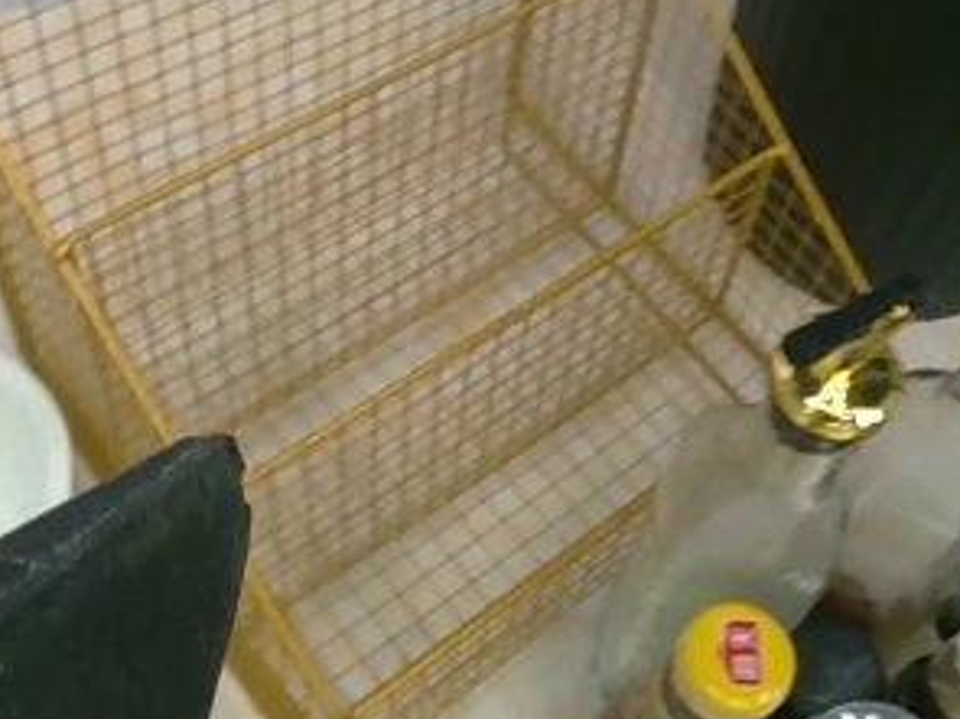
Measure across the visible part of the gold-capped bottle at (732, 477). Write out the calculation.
Physical span ≈ 5.3 cm
Opposite edges: (676, 452), (836, 523)
Apparent span = √((836 - 676)² + (523 - 452)²) = 175 px
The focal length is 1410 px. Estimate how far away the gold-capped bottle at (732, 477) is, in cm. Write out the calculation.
Distance = focal length × physical span / apparent span = 1410 × 5.3 / 175 = 42.7 cm
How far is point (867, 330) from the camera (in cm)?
34.3
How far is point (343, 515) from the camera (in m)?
0.589
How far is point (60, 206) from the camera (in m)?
0.657
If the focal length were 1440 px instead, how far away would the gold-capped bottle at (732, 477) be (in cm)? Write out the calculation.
Distance = focal length × physical span / apparent span = 1440 × 5.3 / 175 = 43.6 cm
